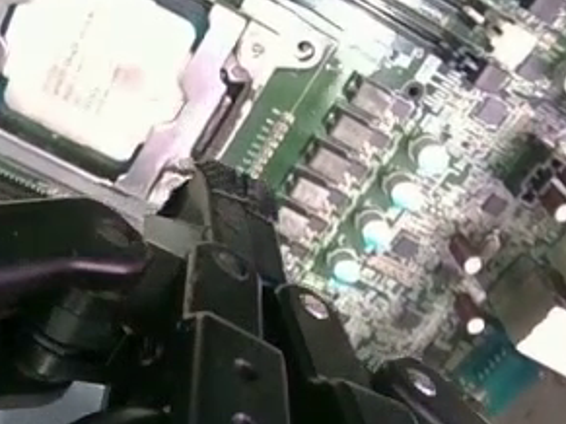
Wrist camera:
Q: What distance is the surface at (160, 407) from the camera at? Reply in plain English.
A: The photo places the surface at (160, 407) at a depth of 8.8 cm.
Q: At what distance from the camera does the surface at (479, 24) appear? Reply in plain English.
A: The photo places the surface at (479, 24) at a depth of 20.1 cm.
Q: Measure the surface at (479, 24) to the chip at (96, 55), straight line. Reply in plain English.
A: Between the surface at (479, 24) and the chip at (96, 55), the distance is 9.6 cm.
